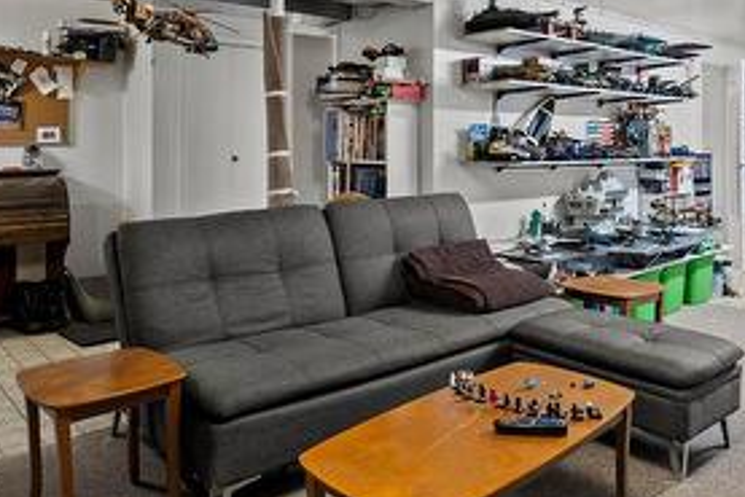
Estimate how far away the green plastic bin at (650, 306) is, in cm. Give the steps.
Endpoints: (648, 268), (648, 321)
Actual size ≈ 37.4 cm
Size in pixels = 321 − 268 = 53 px
Focal length ≈ 680 px
Depth = focal length × actual size / size in pixels = 680 × 37.4 / 53 = 479.8 cm
